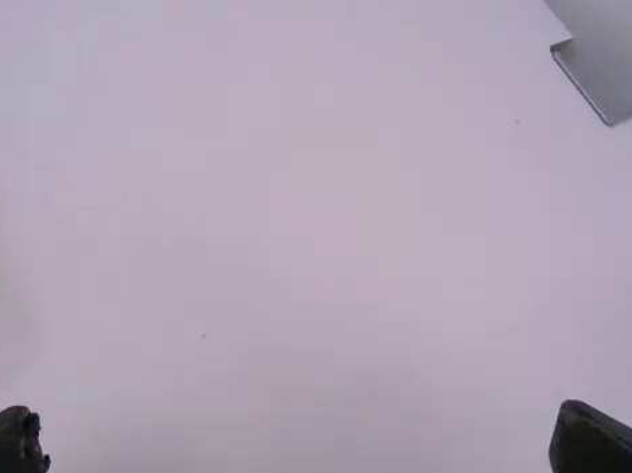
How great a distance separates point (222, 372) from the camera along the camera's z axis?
204 mm

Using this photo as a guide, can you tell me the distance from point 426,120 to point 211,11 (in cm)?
12.8

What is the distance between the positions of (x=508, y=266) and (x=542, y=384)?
0.188 feet

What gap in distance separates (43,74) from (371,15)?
182 millimetres

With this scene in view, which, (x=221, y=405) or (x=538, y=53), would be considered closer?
(x=221, y=405)

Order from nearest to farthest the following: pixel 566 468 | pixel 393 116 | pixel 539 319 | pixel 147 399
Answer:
pixel 566 468, pixel 147 399, pixel 539 319, pixel 393 116

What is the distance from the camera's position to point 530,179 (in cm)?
29.2

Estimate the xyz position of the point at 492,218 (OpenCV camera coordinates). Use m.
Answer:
(0.090, -0.009, 0.273)

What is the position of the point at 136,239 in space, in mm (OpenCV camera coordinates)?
(-74, 1, 216)

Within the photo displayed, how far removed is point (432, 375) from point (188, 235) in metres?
0.120

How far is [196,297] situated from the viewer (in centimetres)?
21.3

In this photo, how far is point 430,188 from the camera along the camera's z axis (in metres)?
0.270

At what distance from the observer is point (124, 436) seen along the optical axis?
0.608 ft

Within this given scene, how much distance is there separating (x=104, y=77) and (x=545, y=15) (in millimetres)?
287

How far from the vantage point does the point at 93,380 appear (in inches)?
7.47

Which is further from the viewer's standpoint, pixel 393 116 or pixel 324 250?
pixel 393 116

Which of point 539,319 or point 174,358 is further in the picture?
point 539,319

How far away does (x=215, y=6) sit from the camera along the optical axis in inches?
10.98

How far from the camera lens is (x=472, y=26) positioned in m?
0.332

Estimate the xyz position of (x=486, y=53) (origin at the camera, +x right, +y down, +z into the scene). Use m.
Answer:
(0.103, -0.112, 0.325)

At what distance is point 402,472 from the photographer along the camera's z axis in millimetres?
208

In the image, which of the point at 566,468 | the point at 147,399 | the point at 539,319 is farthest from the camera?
the point at 539,319

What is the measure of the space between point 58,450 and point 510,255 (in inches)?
8.52
